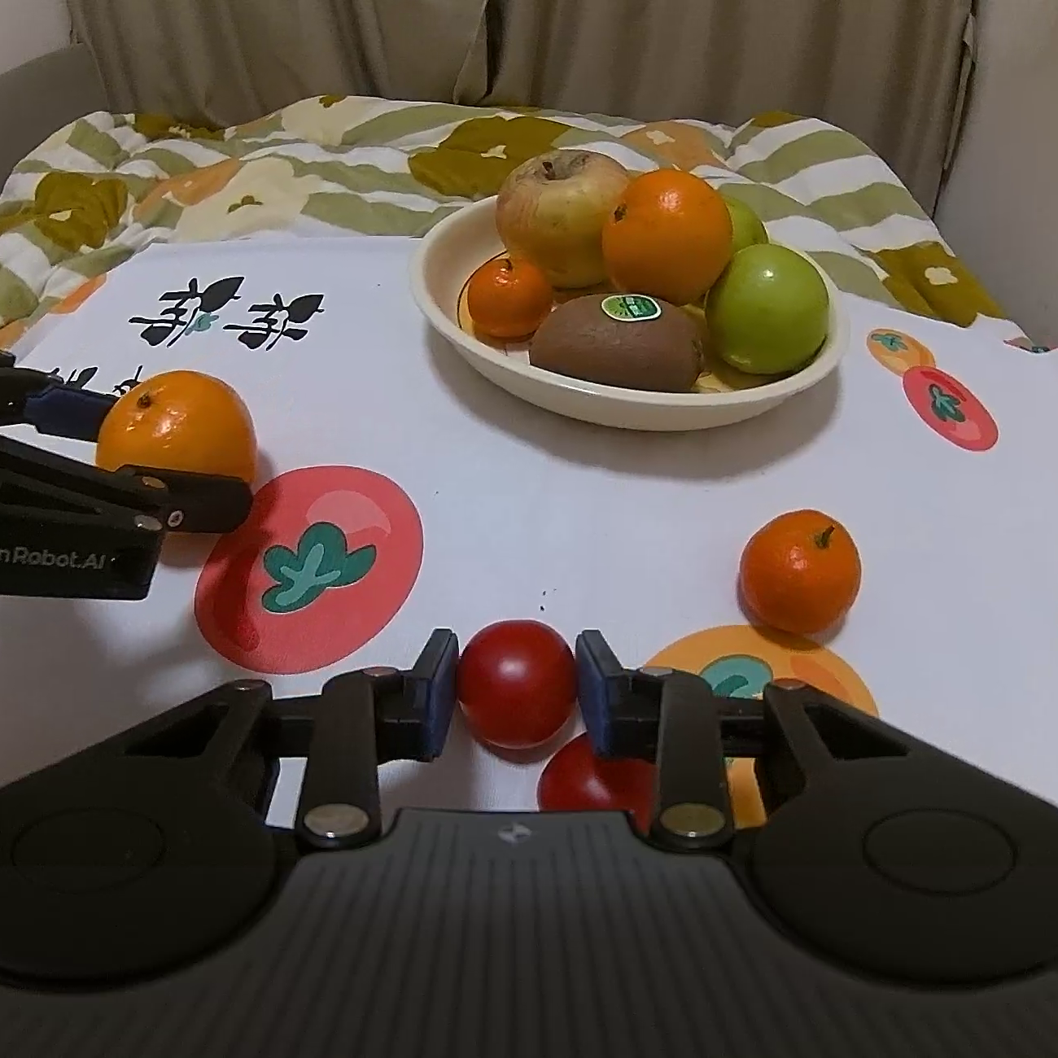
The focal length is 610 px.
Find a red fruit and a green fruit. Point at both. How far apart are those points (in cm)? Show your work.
Red fruit: at (513, 670), depth: about 13.1 cm
Green fruit: at (767, 310), depth: about 21.6 cm
Difference in the image plane: about 15.1 cm
Depth difference = 21.6 - 13.1 = 8.5 cm
Distance = sqrt(difference in the image plane^2 + depth difference^2) = sqrt(15.1^2 + 8.5^2) = 17.3 cm
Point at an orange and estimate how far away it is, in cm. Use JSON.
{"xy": [667, 240], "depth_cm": 21.1}
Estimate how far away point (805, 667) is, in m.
0.169
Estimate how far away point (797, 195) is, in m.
0.843
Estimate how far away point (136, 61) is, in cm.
105.1
